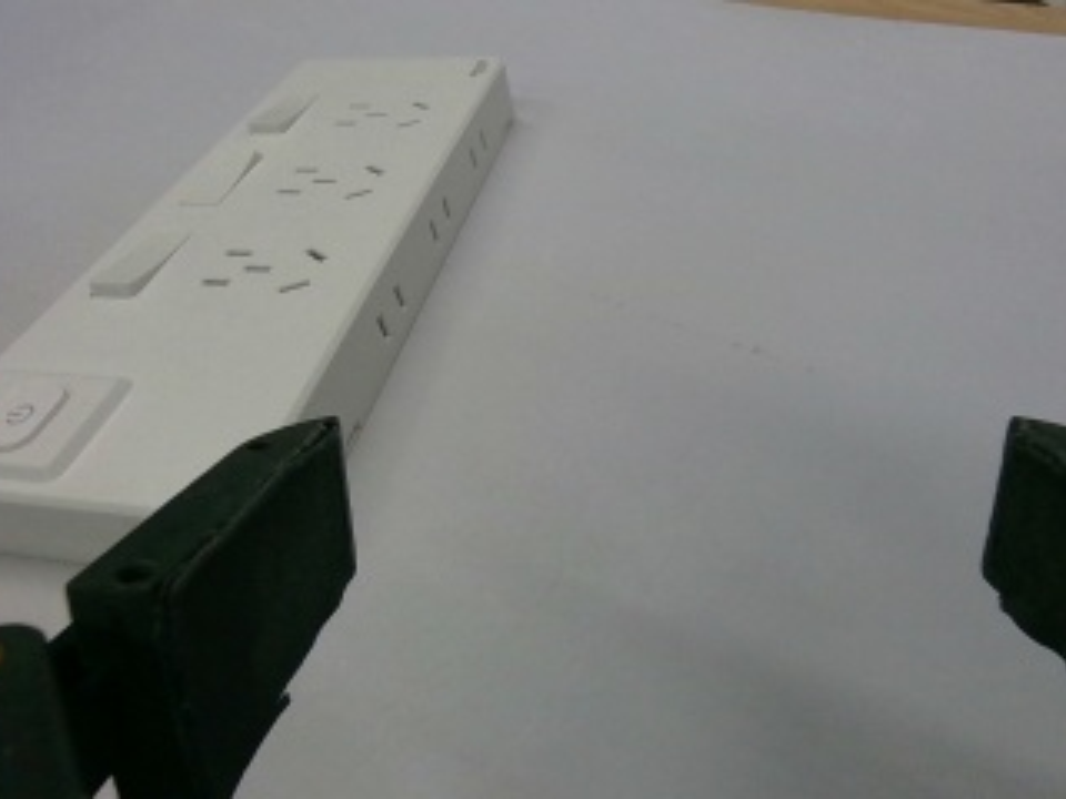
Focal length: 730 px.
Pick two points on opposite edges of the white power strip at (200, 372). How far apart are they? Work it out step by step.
Actual size ≈ 21.2 cm
Opposite edges: (19, 550), (504, 74)
Size in the image = sqrt((504 - 19)^2 + (550 - 74)^2) = 680 px
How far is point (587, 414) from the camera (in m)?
0.182
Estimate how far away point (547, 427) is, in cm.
18.0
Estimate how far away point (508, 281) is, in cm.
22.2
